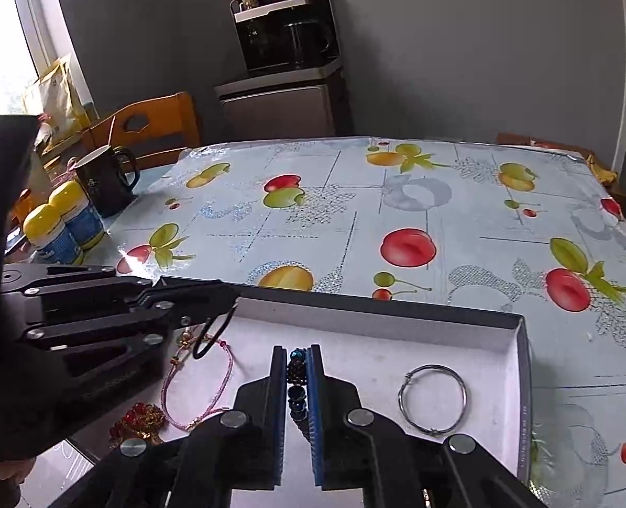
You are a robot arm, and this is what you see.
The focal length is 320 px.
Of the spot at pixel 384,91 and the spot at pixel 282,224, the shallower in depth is the spot at pixel 282,224.
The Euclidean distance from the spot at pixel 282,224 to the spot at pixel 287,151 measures 21.9 cm.
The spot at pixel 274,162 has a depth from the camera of 50.6 cm.
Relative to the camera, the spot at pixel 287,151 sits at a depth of 53.5 cm.
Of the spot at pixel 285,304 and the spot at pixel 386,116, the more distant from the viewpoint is the spot at pixel 386,116.
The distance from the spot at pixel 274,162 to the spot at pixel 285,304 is 33.0 cm.
